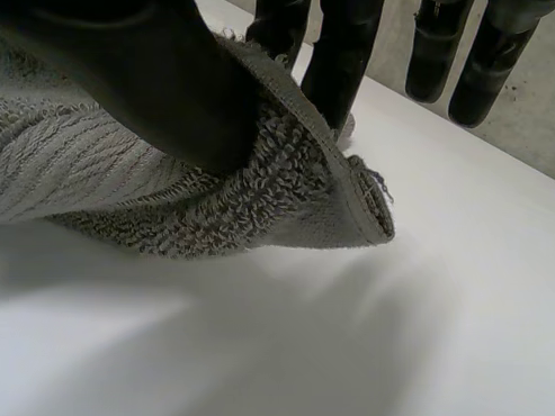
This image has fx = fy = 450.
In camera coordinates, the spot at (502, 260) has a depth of 40.0 cm.
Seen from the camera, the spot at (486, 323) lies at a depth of 33.3 cm.
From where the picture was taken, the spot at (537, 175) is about 56.2 cm away.
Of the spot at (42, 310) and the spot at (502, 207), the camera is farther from the spot at (502, 207).
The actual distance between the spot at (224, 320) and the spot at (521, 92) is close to 51.6 cm.
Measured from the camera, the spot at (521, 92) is 57.4 cm away.
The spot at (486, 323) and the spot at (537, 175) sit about 31.8 cm from each other.
